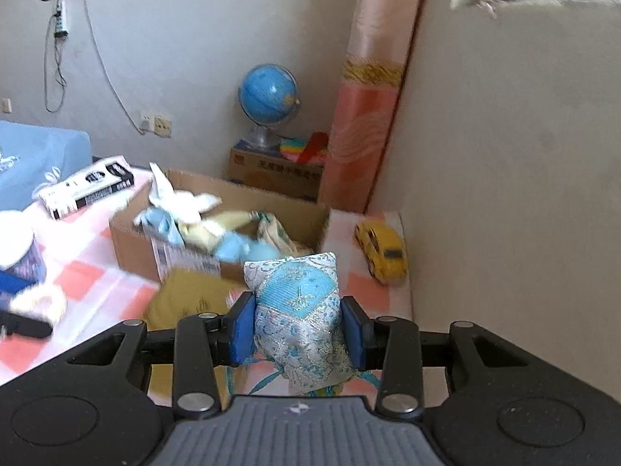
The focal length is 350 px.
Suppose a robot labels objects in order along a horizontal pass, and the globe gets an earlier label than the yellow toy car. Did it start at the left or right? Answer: left
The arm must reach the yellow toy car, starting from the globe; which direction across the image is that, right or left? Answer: right
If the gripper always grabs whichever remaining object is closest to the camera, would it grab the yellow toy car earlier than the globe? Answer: yes
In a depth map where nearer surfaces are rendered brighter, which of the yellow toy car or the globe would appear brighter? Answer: the yellow toy car
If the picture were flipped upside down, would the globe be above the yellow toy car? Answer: no
